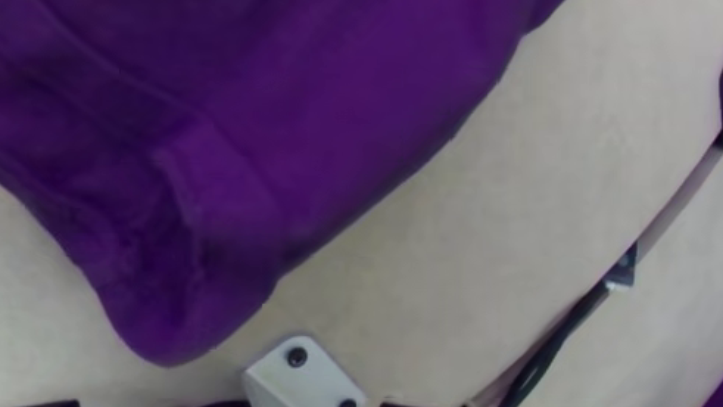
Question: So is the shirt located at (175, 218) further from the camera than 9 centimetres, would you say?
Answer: Yes.

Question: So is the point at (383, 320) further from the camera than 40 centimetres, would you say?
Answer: No.

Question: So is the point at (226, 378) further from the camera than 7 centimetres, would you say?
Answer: Yes.

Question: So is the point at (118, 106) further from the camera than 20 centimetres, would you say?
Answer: No.

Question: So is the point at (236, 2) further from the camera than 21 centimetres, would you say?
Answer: No.

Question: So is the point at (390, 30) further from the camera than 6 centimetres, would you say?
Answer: Yes.

